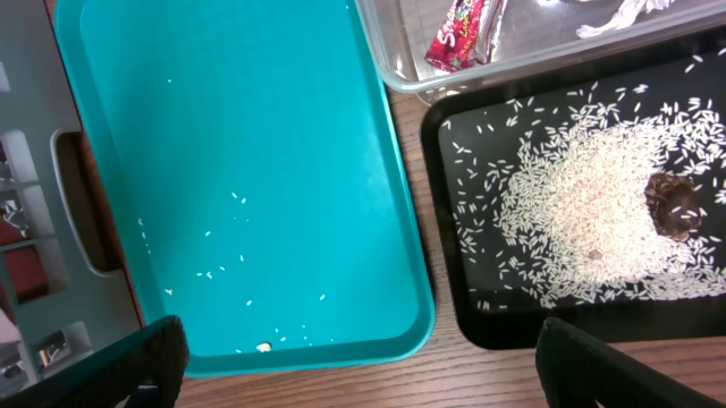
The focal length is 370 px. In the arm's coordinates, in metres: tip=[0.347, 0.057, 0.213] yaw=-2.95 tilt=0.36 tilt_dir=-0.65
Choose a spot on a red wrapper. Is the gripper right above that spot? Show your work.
Red wrapper: pixel (470, 27)
Where the gripper would land: (424, 203)
Offset right in the image: about 0.028 m
Offset up in the image: about 0.130 m
Image right, in the arm's axes = (cos(yaw), sin(yaw)) = (cos(-2.95), sin(-2.95)) = (-0.982, -0.190)
Image up, in the arm's axes = (-sin(yaw), cos(yaw)) = (0.190, -0.982)
Move = offset right * image right + offset up * image up = 0.028 * (-0.982, -0.190) + 0.130 * (0.190, -0.982) = (-0.003, -0.133) m
Target = tip + move = (0.347, 0.057) + (-0.003, -0.133) = (0.344, -0.076) m
Distance to move = sqrt((-0.003)^2 + (-0.133)^2) = 0.133 m
Lined up (within 0.02 m)? 0.133 >= 0.02, so no
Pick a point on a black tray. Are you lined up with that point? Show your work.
Black tray: pixel (624, 321)
Where the gripper would land: (424, 203)
Offset right in the image: about 0.149 m
Offset up in the image: about -0.079 m
Image right, in the arm's axes = (cos(yaw), sin(yaw)) = (cos(-2.95), sin(-2.95)) = (-0.982, -0.190)
Image up, in the arm's axes = (-sin(yaw), cos(yaw)) = (0.190, -0.982)
Move = offset right * image right + offset up * image up = 0.149 * (-0.982, -0.190) + (-0.079) * (0.190, -0.982) = (-0.161, 0.049) m
Target = tip + move = (0.347, 0.057) + (-0.161, 0.049) = (0.186, 0.106) m
Distance to move = sqrt((-0.161)^2 + 0.049^2) = 0.168 m
Lined up (within 0.02 m)? 0.168 >= 0.02, so no
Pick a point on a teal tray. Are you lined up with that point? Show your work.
Teal tray: pixel (228, 88)
Where the gripper would land: (424, 203)
Offset right in the image: about -0.179 m
Offset up in the image: about 0.097 m
Image right, in the arm's axes = (cos(yaw), sin(yaw)) = (cos(-2.95), sin(-2.95)) = (-0.982, -0.190)
Image up, in the arm's axes = (-sin(yaw), cos(yaw)) = (0.190, -0.982)
Move = offset right * image right + offset up * image up = -0.179 * (-0.982, -0.190) + 0.097 * (0.190, -0.982) = (0.194, -0.061) m
Target = tip + move = (0.347, 0.057) + (0.194, -0.061) = (0.541, -0.004) m
Distance to move = sqrt(0.194^2 + (-0.061)^2) = 0.203 m
Lined up (within 0.02 m)? 0.203 >= 0.02, so no
